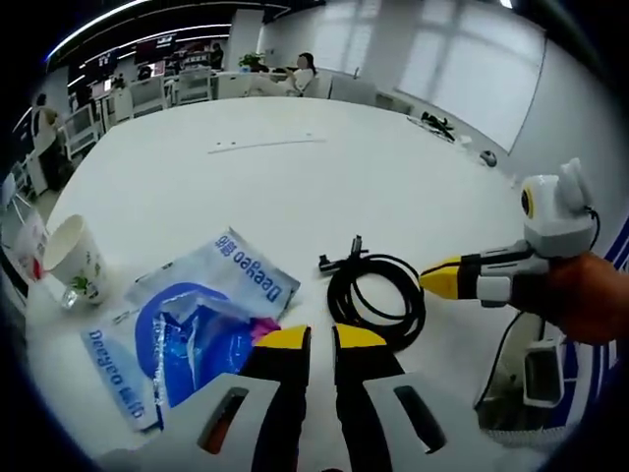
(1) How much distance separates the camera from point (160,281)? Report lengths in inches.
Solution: 6.1
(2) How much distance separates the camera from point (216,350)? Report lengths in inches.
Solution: 4.9
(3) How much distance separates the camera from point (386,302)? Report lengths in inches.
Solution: 8.3
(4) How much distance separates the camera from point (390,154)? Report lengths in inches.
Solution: 20.8
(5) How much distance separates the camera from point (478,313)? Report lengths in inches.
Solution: 8.6
